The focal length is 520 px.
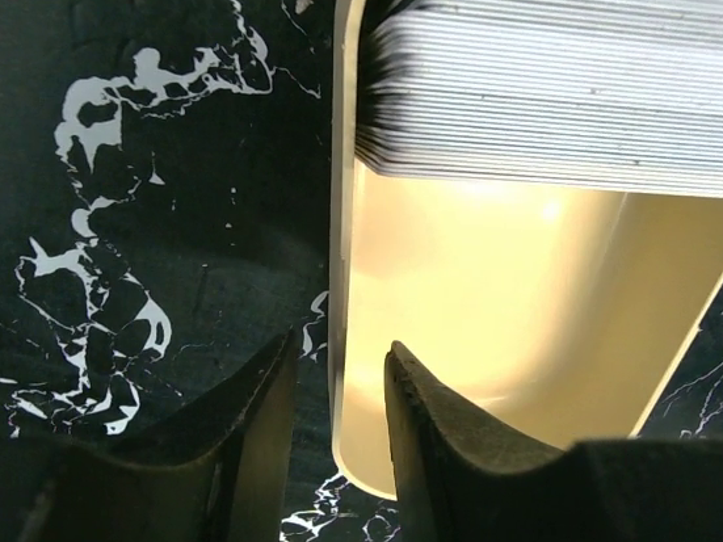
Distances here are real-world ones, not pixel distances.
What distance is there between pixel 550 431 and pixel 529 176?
0.435 feet

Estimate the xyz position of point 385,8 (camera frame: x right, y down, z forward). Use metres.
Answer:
(0.004, -0.042, 0.083)

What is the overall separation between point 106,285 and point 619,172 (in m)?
0.153

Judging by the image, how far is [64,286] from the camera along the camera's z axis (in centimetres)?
16.7

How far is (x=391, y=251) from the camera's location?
0.164m

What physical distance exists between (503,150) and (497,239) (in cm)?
7.6

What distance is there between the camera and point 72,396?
0.646 ft

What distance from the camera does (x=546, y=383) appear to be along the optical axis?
0.653ft

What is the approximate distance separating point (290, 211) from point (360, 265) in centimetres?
2.8

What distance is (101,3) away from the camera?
121 mm

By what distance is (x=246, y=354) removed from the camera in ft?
0.631

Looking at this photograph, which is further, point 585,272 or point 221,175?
point 585,272

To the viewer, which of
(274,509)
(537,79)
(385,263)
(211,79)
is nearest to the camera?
(537,79)

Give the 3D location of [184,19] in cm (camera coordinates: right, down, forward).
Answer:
(-4.4, -6.2, 12.5)

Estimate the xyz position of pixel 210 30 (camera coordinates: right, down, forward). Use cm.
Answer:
(-3.8, -6.0, 12.7)

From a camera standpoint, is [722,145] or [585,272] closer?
[722,145]

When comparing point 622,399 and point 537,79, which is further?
point 622,399

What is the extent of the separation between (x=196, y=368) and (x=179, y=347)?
0.012 metres

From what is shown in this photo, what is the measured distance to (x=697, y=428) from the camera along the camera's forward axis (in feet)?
0.820

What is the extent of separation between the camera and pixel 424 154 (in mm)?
91

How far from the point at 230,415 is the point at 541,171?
0.070m

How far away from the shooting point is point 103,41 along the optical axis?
0.126 m

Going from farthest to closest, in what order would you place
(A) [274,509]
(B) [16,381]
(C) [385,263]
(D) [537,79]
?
1. (B) [16,381]
2. (C) [385,263]
3. (A) [274,509]
4. (D) [537,79]
